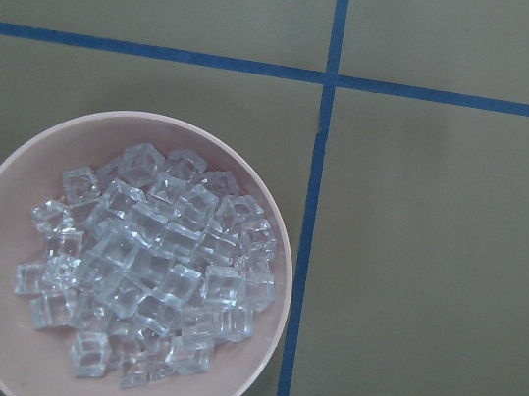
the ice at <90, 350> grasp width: 0.027m
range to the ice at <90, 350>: 0.320m
